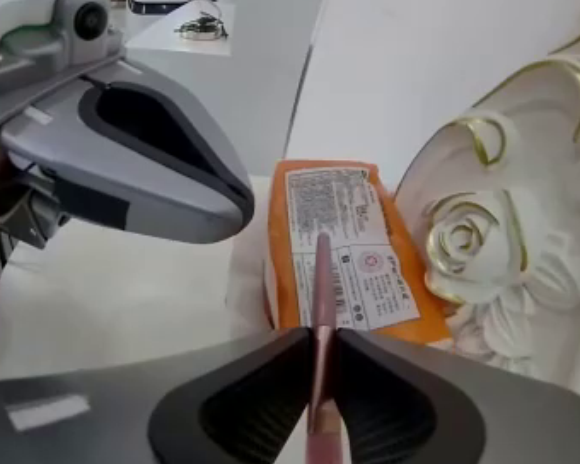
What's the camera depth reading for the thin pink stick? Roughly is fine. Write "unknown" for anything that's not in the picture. 134 millimetres
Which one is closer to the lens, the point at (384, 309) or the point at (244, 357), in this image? The point at (244, 357)
